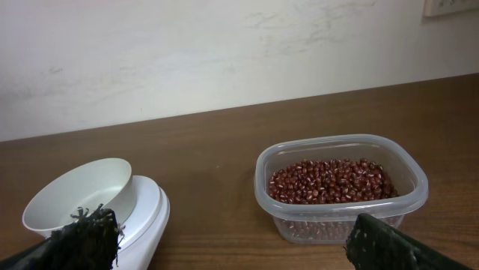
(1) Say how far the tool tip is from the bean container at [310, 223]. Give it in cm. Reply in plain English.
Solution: Straight-line range from the fingertips to the bean container at [310, 223]: 15.9 cm.
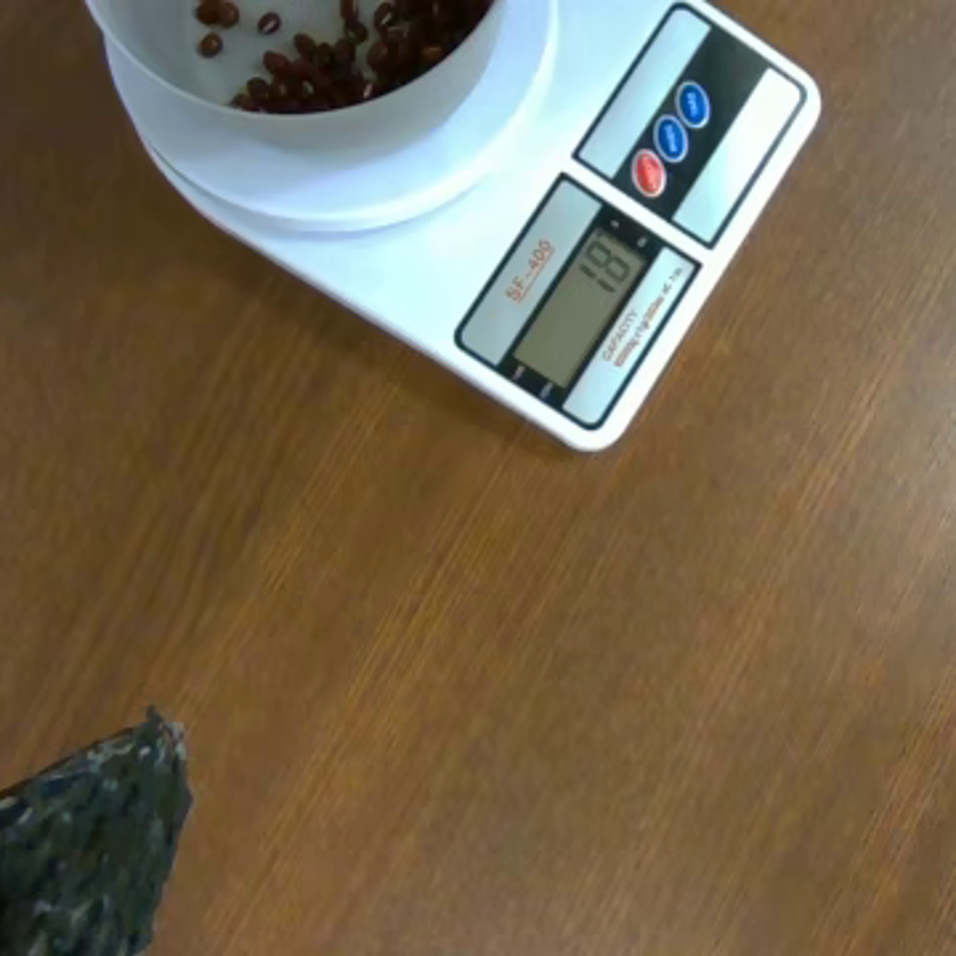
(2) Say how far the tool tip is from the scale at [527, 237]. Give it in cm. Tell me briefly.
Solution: Straight-line range from the fingertips to the scale: 21.8 cm.
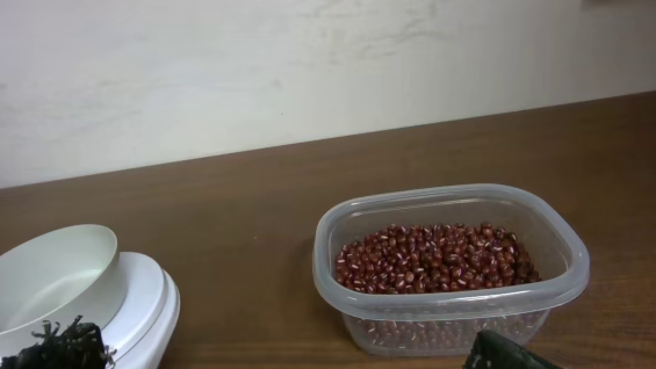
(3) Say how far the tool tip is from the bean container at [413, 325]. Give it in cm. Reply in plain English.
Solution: Straight-line range from the fingertips to the bean container: 15.5 cm.
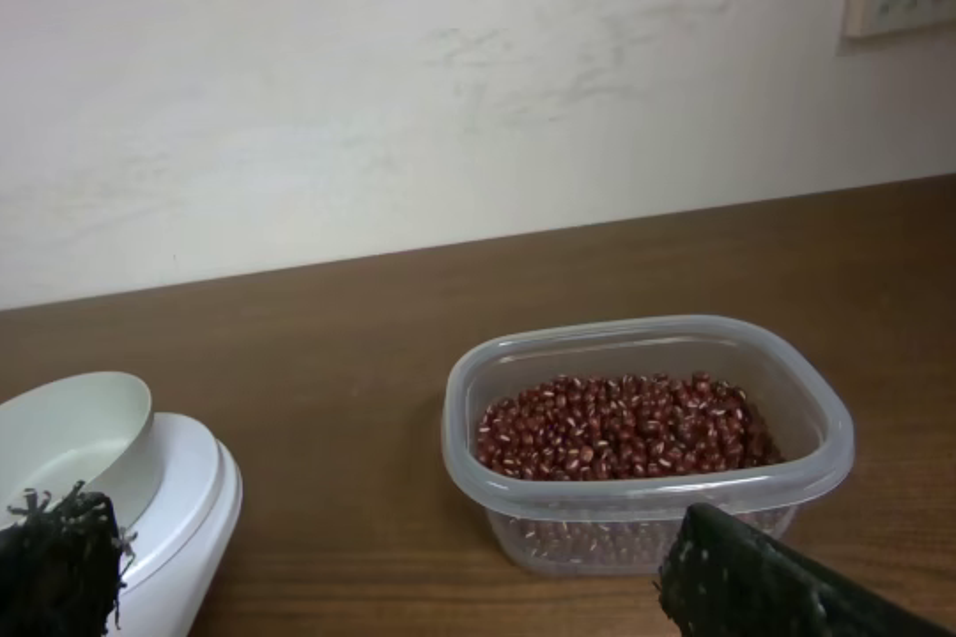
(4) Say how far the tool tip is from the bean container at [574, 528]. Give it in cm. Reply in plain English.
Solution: Straight-line range from the fingertips to the bean container at [574, 528]: 16.2 cm.
